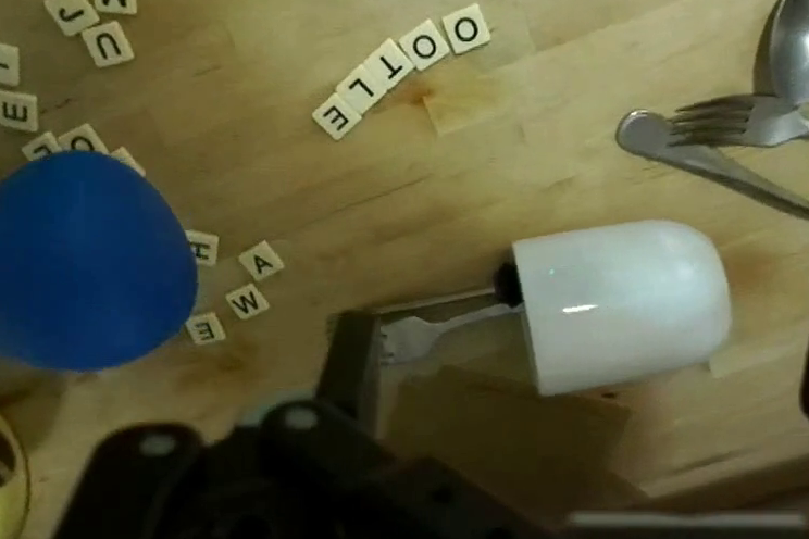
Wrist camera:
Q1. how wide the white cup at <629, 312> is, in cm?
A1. The estimated width of the white cup at <629, 312> is 9.8 cm.

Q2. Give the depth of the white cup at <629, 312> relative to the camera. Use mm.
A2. The distance from the camera to the white cup at <629, 312> is 381 mm.

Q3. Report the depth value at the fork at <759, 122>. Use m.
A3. Seen from the camera, the fork at <759, 122> lies at a depth of 0.403 m.

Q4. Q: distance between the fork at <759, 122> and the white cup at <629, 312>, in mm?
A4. Between the fork at <759, 122> and the white cup at <629, 312>, the distance is 121 mm.

